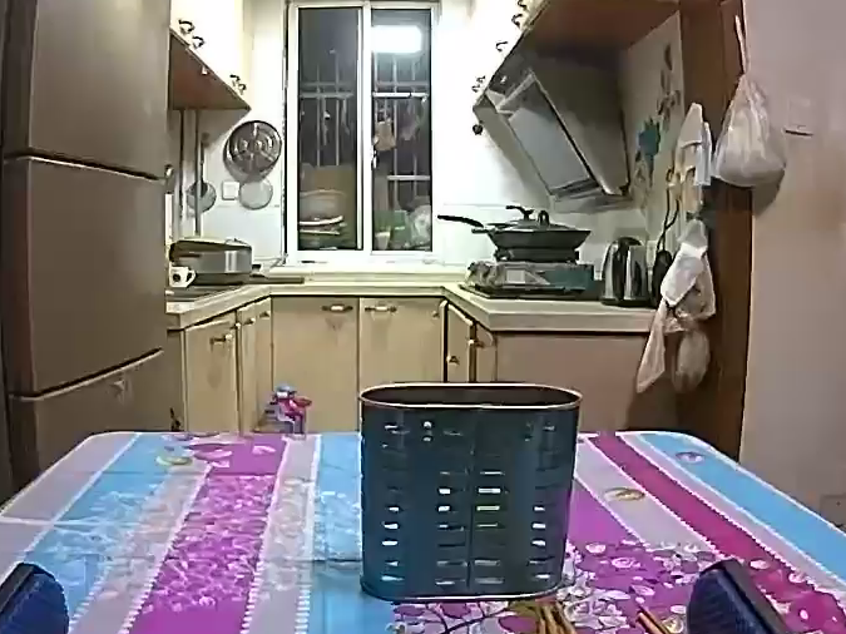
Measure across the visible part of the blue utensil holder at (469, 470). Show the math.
Real size ≈ 14.1 cm
Edge pixels: (362, 492), (569, 492)
Size in pixels = 569 - 362 = 207 px
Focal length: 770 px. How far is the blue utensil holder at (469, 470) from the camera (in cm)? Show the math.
Distance = focal length * real size / size in pixels = 770 * 14.1 / 207 = 52.4 cm
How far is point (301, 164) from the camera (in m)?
3.88
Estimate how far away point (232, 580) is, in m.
0.54
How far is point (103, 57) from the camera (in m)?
1.19
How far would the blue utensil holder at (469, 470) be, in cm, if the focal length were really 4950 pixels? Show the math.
Distance = focal length * real size / size in pixels = 4950 * 14.1 / 207 = 337.2 cm
